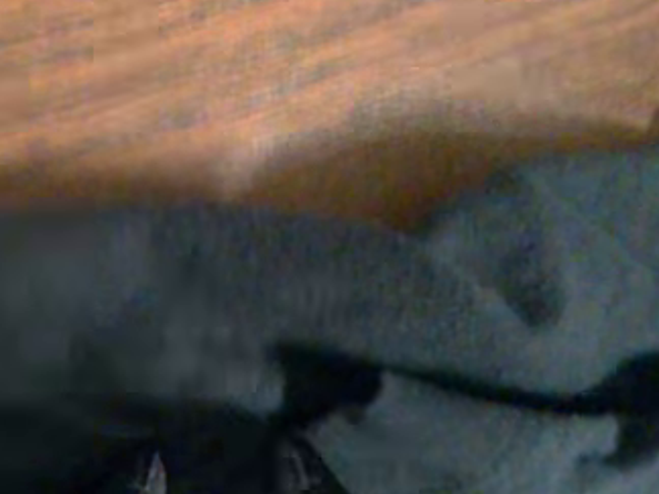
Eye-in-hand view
Is the point at x=249, y=336 further away from the camera than the point at x=483, y=86?
Answer: No
Using depth, how far is the point at x=411, y=368 from the point at x=560, y=143 (cm)?
Answer: That's roughly 5.4 centimeters.
If you stretched a string from the point at x=15, y=332 straight to the point at x=5, y=281, how long would it be (cm)?
Answer: Around 0.7 centimeters, point to point.
depth of the point at x=560, y=143
(in cm)
Answer: The depth is 13.5 centimeters.
depth from camera for the point at x=5, y=281
(in cm)
Answer: 8.4 centimeters from the camera.
please estimate depth for the point at x=15, y=332
(in cm)
Answer: The point at x=15, y=332 sits about 8.5 centimeters away.
How much farther from the viewer is the point at x=411, y=368 than the point at x=27, y=411 (cm)?
Answer: Roughly 2.8 centimeters.
